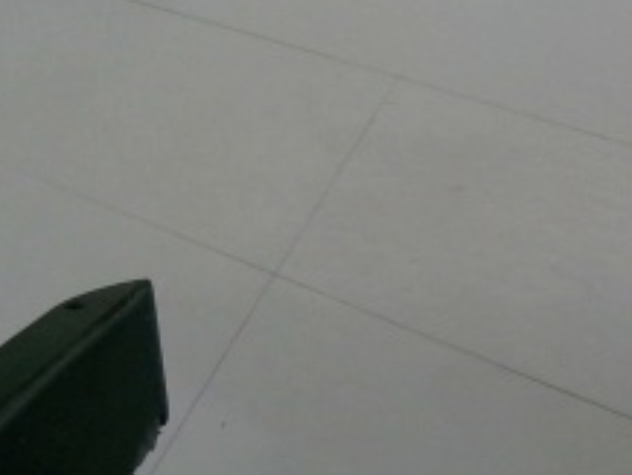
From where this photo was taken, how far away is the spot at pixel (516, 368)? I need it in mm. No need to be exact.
177 mm
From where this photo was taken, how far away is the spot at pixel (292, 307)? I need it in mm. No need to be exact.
201 mm
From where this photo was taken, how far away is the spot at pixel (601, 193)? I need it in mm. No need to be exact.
201 mm
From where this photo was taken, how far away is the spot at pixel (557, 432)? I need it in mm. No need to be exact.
165 mm
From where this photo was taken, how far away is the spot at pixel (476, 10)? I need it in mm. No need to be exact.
255 mm
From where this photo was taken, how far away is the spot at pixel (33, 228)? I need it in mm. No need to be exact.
236 mm
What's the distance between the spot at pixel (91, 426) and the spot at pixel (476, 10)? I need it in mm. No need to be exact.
231 mm
